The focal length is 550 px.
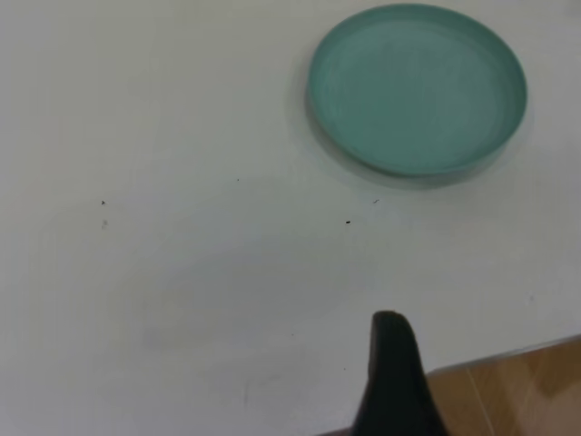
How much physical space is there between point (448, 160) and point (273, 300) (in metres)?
0.20

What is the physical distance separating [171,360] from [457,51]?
15.30 inches

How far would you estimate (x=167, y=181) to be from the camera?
1.609 ft

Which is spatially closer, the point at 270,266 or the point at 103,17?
the point at 270,266

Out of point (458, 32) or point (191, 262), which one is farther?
point (458, 32)

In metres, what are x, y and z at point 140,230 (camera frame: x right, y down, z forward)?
(-0.132, 0.005, 0.469)

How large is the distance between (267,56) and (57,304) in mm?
299

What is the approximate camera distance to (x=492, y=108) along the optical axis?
51.4cm

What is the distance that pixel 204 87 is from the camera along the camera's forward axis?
21.06 inches

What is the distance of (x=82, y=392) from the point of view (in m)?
0.41

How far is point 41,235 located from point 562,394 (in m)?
0.43

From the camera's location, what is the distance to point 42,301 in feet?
1.45

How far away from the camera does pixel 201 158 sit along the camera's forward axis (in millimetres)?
500

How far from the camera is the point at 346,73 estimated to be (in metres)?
0.53

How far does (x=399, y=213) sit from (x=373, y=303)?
0.08 m

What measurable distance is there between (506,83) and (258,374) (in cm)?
34.7

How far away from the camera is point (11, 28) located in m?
0.57

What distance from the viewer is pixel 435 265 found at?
0.45m

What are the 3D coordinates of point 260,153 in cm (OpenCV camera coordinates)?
(-3.3, -6.4, 50.1)

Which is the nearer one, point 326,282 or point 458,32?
point 326,282

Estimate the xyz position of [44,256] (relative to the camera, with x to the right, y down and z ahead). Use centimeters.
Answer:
(-20.6, 2.6, 46.0)
